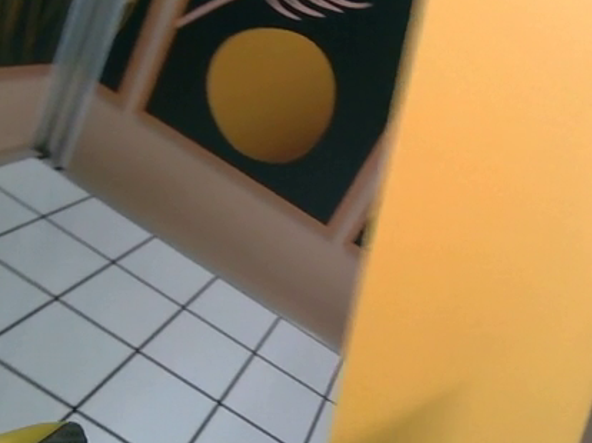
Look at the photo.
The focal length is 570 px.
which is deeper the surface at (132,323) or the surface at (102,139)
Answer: The surface at (102,139).
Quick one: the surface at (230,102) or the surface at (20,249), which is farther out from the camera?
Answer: The surface at (230,102).
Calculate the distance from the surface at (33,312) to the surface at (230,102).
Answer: 37.3 cm.
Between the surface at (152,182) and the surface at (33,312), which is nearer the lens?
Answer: The surface at (33,312).
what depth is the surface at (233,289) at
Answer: 76.7 cm.
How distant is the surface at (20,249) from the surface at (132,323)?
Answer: 14.6 cm.
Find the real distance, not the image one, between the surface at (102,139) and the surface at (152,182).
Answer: 9.6 cm.
